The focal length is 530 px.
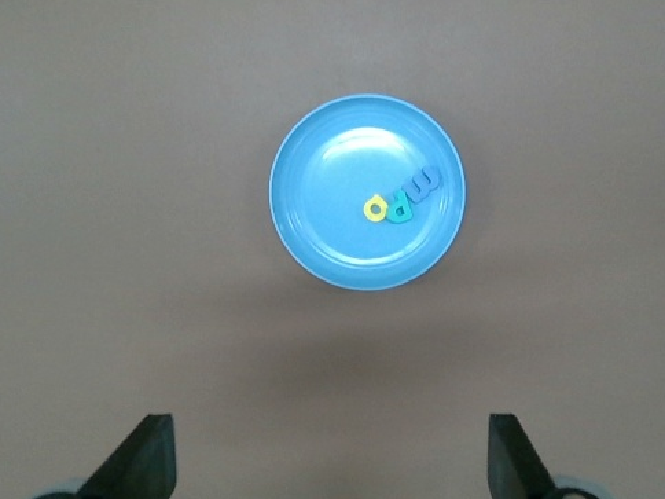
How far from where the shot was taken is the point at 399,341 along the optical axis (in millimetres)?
587

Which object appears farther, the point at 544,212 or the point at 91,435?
the point at 91,435

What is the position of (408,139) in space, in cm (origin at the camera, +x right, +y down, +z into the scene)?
(7.9, -11.3, 54.0)

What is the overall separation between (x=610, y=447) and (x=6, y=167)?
732mm

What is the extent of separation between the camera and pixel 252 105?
1.805ft

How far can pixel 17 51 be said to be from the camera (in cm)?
55.4

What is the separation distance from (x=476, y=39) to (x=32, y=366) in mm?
595

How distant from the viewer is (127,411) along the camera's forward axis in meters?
0.618

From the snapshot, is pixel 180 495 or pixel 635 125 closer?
pixel 635 125

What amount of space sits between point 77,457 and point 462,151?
0.548 metres

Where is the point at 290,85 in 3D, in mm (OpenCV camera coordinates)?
(-43, -168, 545)

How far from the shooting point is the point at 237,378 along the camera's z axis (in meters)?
0.604

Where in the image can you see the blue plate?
(329, 164)

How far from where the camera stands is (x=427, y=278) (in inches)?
22.52

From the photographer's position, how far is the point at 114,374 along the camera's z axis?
2.004ft

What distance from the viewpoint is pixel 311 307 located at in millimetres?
585

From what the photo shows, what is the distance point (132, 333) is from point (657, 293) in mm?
577
